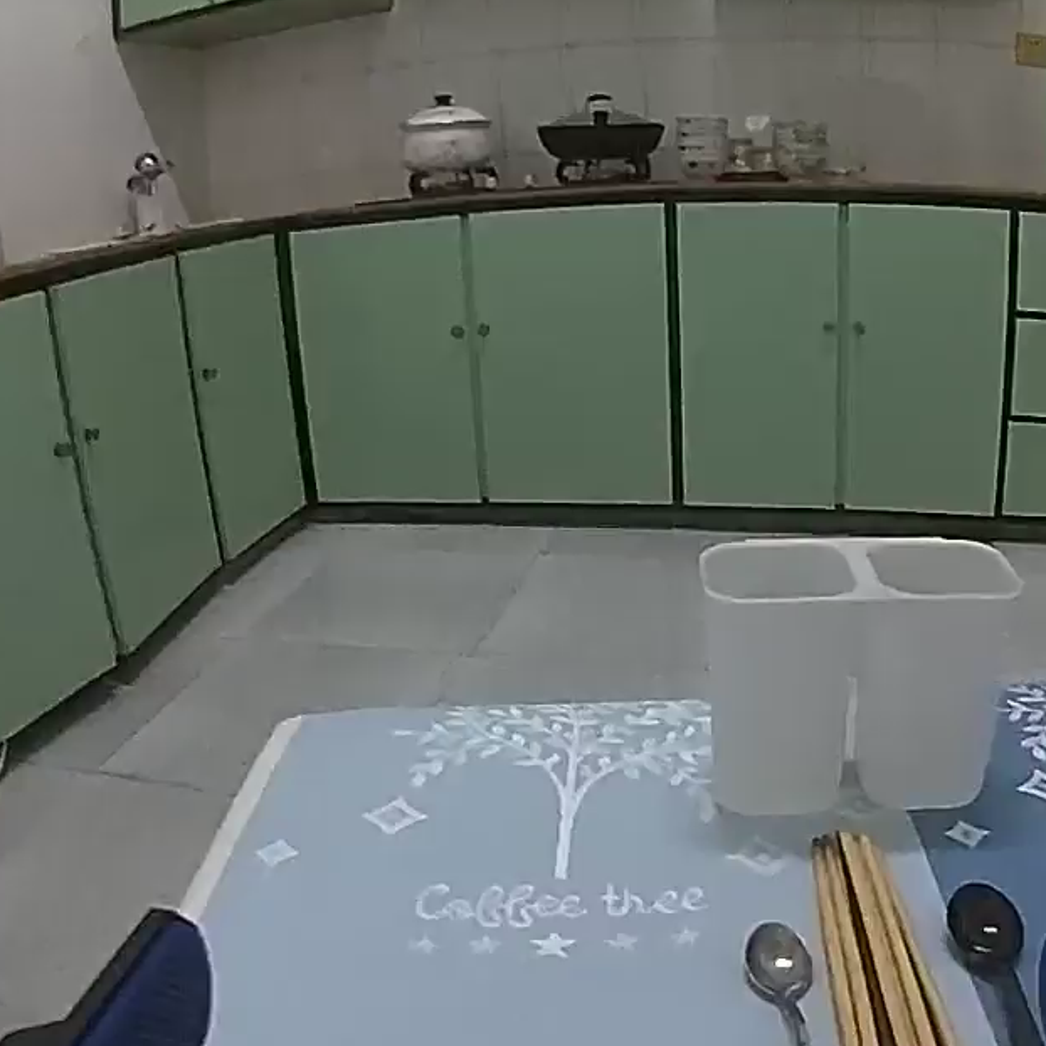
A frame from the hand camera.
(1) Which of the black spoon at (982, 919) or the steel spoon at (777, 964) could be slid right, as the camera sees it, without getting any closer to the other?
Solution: the black spoon
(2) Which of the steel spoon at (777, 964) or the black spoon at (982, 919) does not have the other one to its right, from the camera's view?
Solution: the black spoon
